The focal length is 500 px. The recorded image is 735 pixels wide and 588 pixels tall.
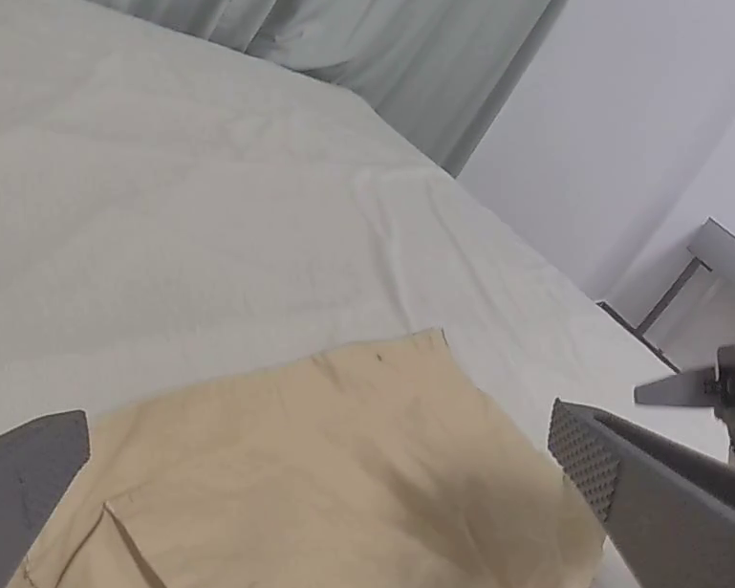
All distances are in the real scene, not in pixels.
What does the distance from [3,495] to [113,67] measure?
2.590ft

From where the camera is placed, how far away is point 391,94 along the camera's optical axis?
67.35 inches

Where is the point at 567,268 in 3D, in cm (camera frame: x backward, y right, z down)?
(-208.9, 85.4, -8.7)

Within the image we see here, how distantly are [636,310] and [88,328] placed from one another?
263.0 cm

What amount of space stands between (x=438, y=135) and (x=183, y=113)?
1543mm

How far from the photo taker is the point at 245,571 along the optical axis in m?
0.229

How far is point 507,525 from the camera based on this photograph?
0.379m

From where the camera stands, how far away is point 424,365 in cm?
50.6

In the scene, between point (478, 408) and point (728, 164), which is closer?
point (478, 408)

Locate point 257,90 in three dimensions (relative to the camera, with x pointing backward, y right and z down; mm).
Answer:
(-1006, -239, -442)

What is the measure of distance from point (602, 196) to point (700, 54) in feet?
2.290

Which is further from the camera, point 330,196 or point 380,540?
point 330,196

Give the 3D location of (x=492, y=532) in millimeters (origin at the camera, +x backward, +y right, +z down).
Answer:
(-367, 94, 180)

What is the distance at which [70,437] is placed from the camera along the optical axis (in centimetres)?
8.8

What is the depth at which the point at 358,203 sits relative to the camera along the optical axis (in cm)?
79.0

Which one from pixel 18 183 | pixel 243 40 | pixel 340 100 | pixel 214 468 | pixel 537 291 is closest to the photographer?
pixel 214 468

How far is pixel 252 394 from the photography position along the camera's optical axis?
0.325 metres

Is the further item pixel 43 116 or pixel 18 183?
pixel 43 116

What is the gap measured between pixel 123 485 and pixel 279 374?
152mm

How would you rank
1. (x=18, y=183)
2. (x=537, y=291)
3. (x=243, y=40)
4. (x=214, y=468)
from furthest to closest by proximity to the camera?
(x=243, y=40) > (x=537, y=291) > (x=18, y=183) > (x=214, y=468)

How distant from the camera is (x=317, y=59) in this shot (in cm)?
139.6

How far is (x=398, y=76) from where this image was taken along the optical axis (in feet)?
5.463

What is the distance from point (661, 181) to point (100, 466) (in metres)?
2.163
